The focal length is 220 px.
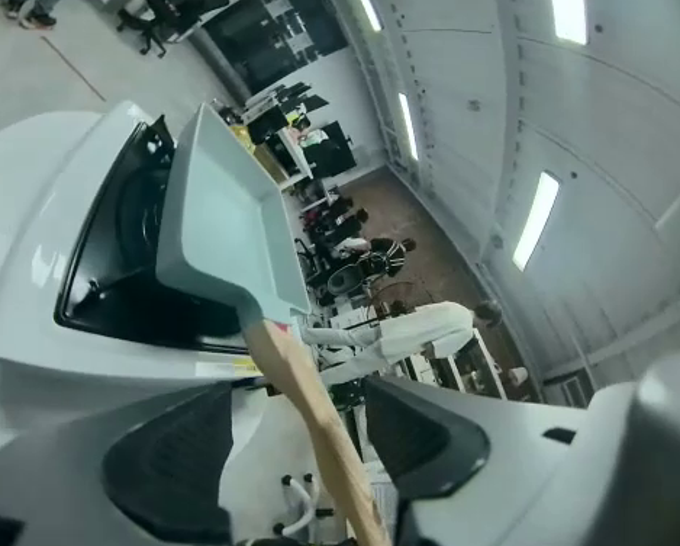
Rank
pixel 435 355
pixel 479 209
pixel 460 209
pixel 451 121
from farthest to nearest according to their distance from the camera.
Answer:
1. pixel 460 209
2. pixel 479 209
3. pixel 451 121
4. pixel 435 355

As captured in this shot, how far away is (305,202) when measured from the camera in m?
4.78

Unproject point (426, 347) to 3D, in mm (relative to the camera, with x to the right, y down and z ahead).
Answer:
(618, 517, 1493)

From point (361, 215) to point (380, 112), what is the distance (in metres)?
2.59

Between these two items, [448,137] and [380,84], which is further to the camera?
[380,84]

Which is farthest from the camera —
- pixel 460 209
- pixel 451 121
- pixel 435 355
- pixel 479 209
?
pixel 460 209

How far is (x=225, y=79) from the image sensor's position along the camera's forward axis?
2.78m

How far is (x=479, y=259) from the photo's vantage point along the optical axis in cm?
324.6

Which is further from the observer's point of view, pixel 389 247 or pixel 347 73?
pixel 347 73

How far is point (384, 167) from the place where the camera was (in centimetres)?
497.6

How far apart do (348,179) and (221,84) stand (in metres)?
3.33

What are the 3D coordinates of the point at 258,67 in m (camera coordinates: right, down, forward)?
(-1.335, -3.900, 2.990)

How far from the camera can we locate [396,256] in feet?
8.97

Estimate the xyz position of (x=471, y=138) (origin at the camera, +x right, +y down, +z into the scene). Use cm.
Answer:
(172.6, -164.9, 239.0)

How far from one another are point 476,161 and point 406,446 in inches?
135.41

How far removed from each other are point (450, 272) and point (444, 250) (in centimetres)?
41.8

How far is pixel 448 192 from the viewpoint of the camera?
370.9 centimetres

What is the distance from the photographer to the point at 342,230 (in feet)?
9.67

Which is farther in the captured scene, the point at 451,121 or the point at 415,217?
the point at 415,217

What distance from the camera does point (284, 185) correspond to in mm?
1918

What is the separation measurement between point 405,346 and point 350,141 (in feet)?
14.36

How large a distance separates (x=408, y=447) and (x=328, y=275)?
2.87m

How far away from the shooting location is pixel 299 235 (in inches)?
141.59
